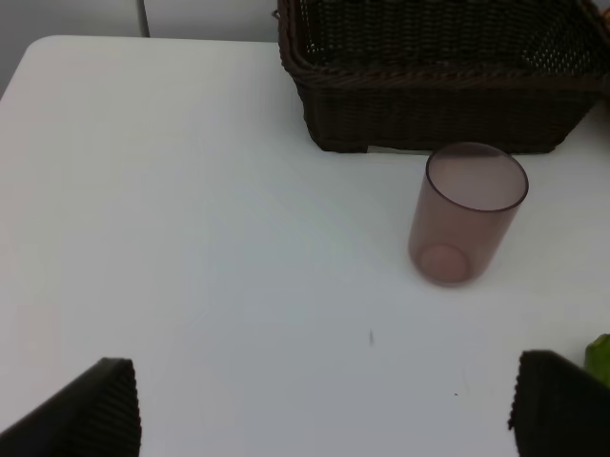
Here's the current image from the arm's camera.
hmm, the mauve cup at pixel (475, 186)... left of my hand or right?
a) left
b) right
b
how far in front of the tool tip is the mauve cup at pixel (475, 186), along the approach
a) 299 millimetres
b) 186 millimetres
a
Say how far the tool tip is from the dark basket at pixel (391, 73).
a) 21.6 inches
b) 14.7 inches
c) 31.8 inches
b
